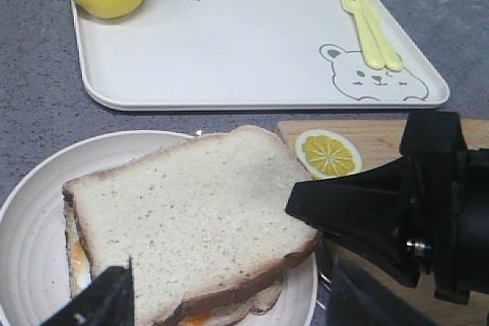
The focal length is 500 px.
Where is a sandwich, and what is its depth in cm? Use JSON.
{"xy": [193, 211], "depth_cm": 29.5}
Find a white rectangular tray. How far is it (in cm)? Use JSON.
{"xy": [242, 34], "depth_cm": 52.8}
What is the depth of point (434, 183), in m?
0.210
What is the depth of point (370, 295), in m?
0.096
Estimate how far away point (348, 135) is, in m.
0.436
